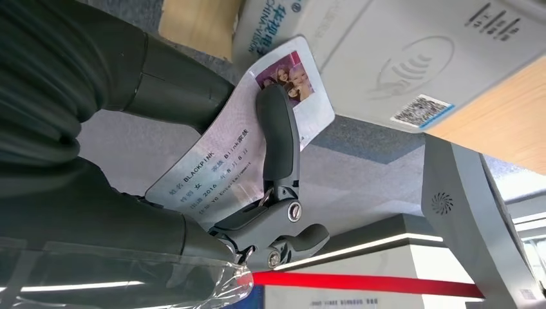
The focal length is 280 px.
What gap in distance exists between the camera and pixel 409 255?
2.86m

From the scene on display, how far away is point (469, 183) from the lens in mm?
1099

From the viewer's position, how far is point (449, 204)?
43.68 inches

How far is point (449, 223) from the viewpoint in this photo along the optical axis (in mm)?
1087

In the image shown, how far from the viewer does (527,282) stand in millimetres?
970

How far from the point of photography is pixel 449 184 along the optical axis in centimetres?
113.4

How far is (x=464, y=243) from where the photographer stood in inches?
40.10

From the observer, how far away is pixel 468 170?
1132 millimetres
